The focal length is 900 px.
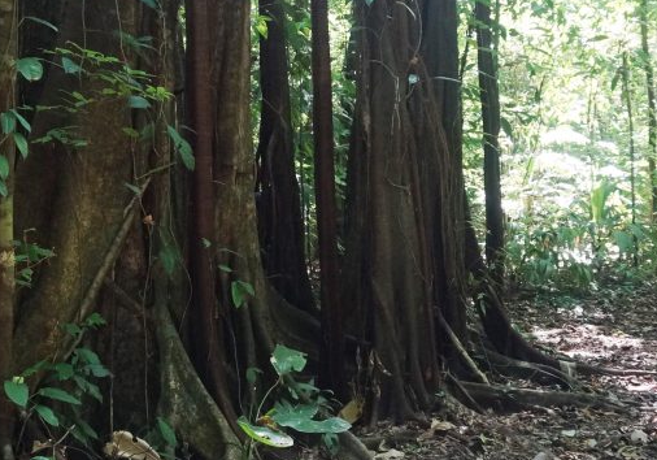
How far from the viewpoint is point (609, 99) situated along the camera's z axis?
11749 millimetres

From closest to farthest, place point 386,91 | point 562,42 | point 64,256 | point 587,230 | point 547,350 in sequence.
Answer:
point 64,256 < point 386,91 < point 547,350 < point 587,230 < point 562,42

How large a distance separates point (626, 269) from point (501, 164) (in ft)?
5.37

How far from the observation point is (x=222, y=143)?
4264 mm

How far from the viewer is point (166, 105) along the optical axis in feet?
13.0

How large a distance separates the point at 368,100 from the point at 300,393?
1.56 metres

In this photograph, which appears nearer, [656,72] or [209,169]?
[209,169]

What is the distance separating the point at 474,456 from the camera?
4280 millimetres

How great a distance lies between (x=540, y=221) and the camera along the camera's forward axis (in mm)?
8592

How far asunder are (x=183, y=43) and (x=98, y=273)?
124cm

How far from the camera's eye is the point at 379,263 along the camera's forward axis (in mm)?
4703

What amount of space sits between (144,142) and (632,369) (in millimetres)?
3487

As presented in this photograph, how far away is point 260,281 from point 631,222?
570 cm

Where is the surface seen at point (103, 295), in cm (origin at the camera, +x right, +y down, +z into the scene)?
(-97, 28, 385)

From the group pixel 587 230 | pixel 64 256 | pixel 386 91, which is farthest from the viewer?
pixel 587 230

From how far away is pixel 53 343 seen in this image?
360 cm

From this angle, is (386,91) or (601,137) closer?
(386,91)

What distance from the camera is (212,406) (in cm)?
381

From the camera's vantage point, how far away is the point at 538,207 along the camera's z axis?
30.4 feet

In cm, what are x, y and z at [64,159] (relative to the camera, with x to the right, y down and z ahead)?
(-113, -30, 376)

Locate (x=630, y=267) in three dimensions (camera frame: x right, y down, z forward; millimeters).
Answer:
(2805, 327, 8845)

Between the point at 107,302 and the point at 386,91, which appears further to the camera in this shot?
the point at 386,91

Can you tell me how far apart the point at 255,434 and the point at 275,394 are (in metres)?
1.49
